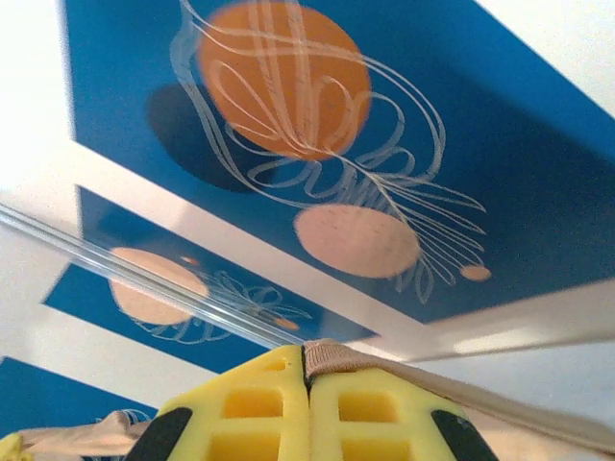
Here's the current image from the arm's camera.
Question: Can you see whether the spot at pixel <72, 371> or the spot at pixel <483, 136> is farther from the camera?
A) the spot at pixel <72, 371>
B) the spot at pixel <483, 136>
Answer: A

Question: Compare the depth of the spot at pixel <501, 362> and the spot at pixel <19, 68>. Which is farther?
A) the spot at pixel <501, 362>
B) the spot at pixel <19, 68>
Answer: A

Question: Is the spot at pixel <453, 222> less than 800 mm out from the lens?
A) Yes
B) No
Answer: A

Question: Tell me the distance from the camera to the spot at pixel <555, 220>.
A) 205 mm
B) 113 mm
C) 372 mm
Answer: C

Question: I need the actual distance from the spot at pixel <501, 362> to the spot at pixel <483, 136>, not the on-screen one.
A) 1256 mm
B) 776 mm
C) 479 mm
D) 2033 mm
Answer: C

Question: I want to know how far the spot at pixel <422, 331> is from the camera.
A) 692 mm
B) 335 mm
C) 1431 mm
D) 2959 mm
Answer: A

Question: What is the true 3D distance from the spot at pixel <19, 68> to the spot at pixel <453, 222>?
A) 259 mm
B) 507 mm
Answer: B

